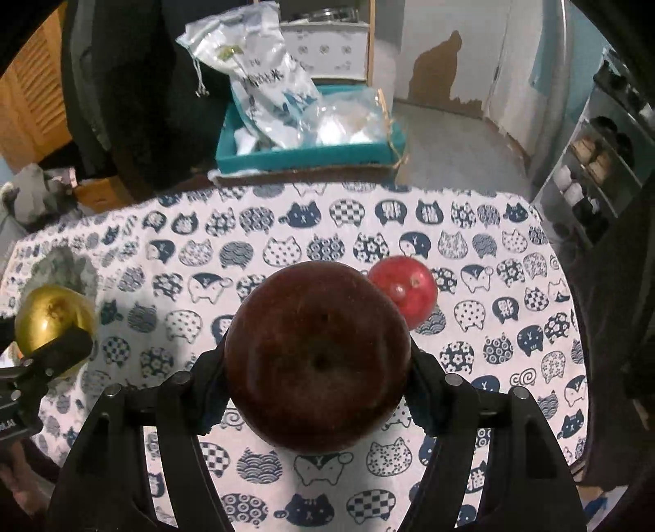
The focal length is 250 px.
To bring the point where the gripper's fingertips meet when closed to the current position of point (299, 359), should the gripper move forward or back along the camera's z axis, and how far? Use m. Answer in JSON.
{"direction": "back", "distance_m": 0.061}

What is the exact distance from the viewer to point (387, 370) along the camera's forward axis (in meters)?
0.070

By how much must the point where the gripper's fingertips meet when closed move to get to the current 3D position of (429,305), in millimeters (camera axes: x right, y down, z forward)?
(95, -2, 69)

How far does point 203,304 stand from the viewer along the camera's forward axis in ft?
0.800

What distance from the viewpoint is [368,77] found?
20.72 inches

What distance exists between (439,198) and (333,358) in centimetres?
29.1

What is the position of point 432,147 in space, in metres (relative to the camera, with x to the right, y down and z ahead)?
(0.553, -0.561, 1.021)

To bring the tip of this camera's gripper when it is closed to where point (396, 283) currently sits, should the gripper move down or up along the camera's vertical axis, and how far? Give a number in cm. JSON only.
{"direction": "up", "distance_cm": 2.1}

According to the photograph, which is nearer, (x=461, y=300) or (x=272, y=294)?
(x=272, y=294)

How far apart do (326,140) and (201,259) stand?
1.001 feet

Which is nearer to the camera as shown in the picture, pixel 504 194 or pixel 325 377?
pixel 325 377

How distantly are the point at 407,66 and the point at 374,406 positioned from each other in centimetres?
163.0

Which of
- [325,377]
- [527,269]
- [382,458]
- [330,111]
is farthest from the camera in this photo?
[330,111]

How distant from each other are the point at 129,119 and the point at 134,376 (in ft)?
1.696

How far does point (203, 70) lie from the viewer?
331 millimetres

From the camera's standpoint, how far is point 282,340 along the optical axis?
6.9cm

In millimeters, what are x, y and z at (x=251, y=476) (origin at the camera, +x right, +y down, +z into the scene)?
(-57, 185, 156)

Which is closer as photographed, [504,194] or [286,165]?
[504,194]

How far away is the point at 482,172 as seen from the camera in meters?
0.938

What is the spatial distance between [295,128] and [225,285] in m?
0.350

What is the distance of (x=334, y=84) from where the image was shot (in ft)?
1.795

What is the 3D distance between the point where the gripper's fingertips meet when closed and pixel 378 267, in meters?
0.109

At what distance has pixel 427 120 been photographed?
1169 mm

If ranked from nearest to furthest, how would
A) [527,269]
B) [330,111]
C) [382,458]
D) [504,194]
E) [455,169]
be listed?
[382,458] < [527,269] < [504,194] < [330,111] < [455,169]

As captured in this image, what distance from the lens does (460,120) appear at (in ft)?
3.964

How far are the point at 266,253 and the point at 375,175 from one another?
0.976 ft

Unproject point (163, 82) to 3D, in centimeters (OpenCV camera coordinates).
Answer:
(-35.1, -41.6, 38.3)
